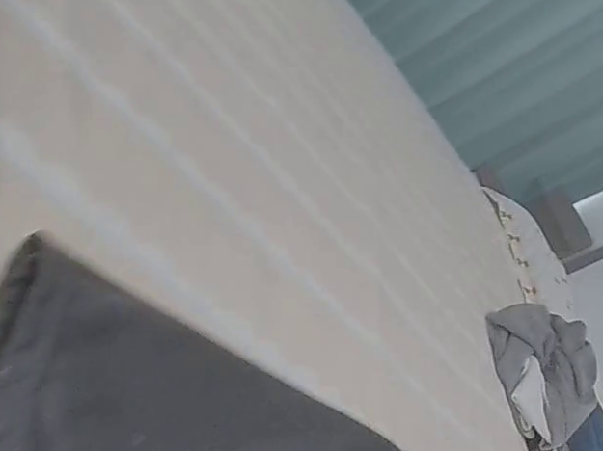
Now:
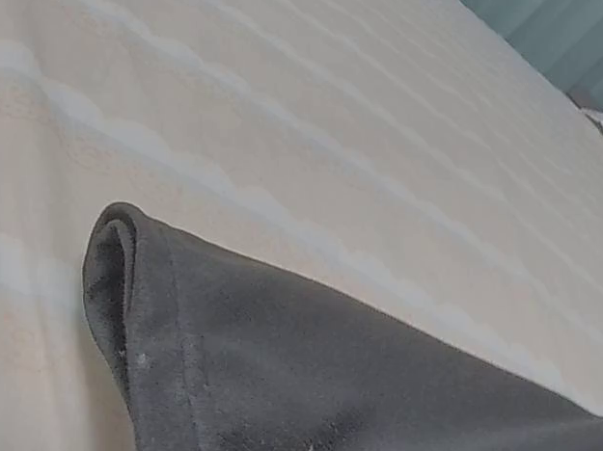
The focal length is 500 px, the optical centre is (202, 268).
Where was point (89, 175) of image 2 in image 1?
[13, 215]
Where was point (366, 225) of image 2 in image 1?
[244, 288]
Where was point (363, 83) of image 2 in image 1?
[277, 148]
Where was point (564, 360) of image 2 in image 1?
[398, 427]
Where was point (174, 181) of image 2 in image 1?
[85, 230]
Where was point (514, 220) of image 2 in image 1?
[384, 294]
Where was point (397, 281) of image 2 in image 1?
[260, 342]
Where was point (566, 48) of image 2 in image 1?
[486, 129]
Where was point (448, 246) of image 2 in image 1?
[314, 314]
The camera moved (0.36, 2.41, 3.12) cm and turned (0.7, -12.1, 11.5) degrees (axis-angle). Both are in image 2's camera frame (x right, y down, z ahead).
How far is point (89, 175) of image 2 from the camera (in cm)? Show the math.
In image 1: (13, 215)
Lens distortion: too large to triangulate
Estimated depth ≈ 16.2 cm
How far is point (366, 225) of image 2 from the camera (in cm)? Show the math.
In image 1: (244, 288)
Lens distortion: small
Without the rotation = (244, 288) rotated by (-0.7, 12.1, -11.5) degrees = (357, 275)
Disparity in y = 275 - 225 = 50 px
Pixels from centre = 275 - 268 = 7 px
Depth = (focal length × move down - pixels from centre × move ahead) / disparity = (500 × 2.41 - 7 × 3.12) / 50 = (1205 - 21.84) / 50 = 1183.16 / 50 = 23.7 cm
